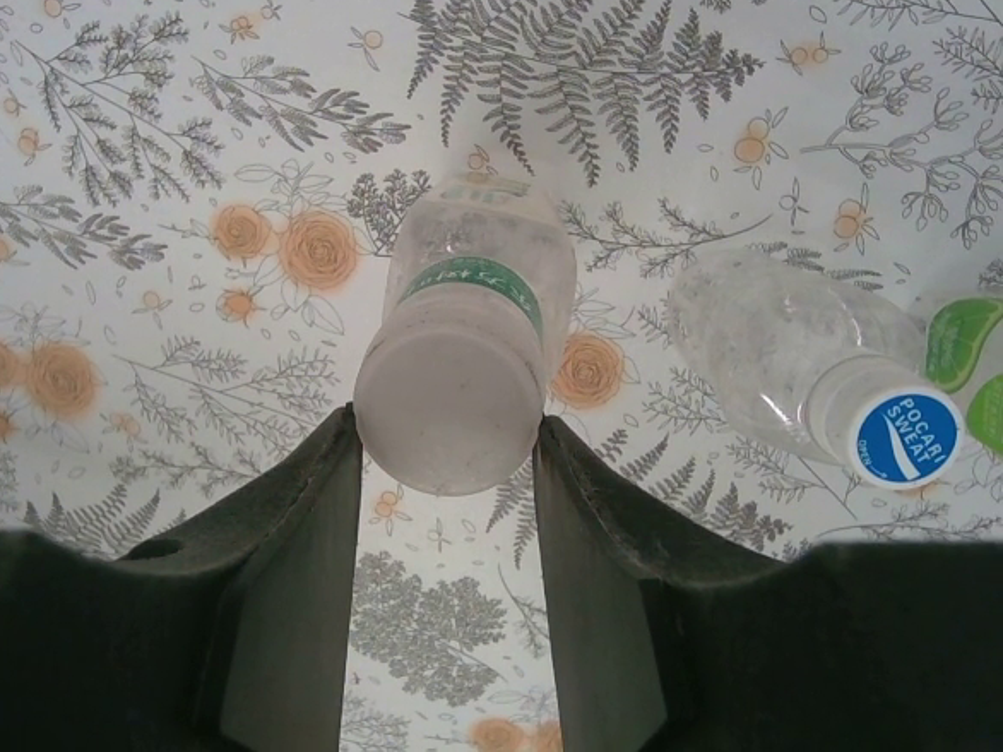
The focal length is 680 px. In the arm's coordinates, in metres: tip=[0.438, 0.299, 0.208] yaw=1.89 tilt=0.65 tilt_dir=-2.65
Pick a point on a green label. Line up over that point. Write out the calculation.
Green label: pixel (483, 281)
Spot straight below the gripper: (450, 424)
Gap right in the image ≈ 0.004 m
Gap up in the image ≈ 0.029 m
Image right, in the arm's axes = (cos(yaw), sin(yaw)) = (cos(1.89), sin(1.89)) = (-0.314, 0.949)
Image up, in the arm's axes = (-sin(yaw), cos(yaw)) = (-0.949, -0.314)
Move = gap right × image right + gap up × image up = 0.004 × (-0.314, 0.949) + 0.029 × (-0.949, -0.314) = (-0.029, -0.005) m
New position = tip + move = (0.438, 0.299) + (-0.029, -0.005) = (0.409, 0.294) m
Length of the move = √((-0.029)² + (-0.005)²) = 0.029 m
Lined up to begin with (within 0.02 m)? 0.029 ≥ 0.02, so no
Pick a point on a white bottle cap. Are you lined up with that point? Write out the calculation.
White bottle cap: pixel (447, 401)
Spot straight below the gripper: (450, 424)
Gap right in the image ≈ 0.001 m
Gap up in the image ≈ 0.009 m
Image right, in the arm's axes = (cos(yaw), sin(yaw)) = (cos(1.89), sin(1.89)) = (-0.314, 0.949)
Image up, in the arm's axes = (-sin(yaw), cos(yaw)) = (-0.949, -0.314)
Move = gap right × image right + gap up × image up = 0.001 × (-0.314, 0.949) + 0.009 × (-0.949, -0.314) = (-0.009, -0.002) m
New position = tip + move = (0.438, 0.299) + (-0.009, -0.002) = (0.429, 0.297) m
Length of the move = √((-0.009)² + (-0.002)²) = 0.009 m
Lined up (within 0.02 m)? 0.009 < 0.02, so yes
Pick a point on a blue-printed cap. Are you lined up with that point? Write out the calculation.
Blue-printed cap: pixel (904, 435)
Spot straight below the gripper: (450, 424)
Gap right in the image ≈ 0.113 m
Gap up in the image ≈ -0.010 m
Image right, in the arm's axes = (cos(yaw), sin(yaw)) = (cos(1.89), sin(1.89)) = (-0.314, 0.949)
Image up, in the arm's axes = (-sin(yaw), cos(yaw)) = (-0.949, -0.314)
Move = gap right × image right + gap up × image up = 0.113 × (-0.314, 0.949) + (-0.010) × (-0.949, -0.314) = (-0.026, 0.110) m
New position = tip + move = (0.438, 0.299) + (-0.026, 0.110) = (0.412, 0.409) m
Length of the move = √((-0.026)² + 0.110²) = 0.113 m
Lined up (within 0.02 m)? 0.113 ≥ 0.02, so no
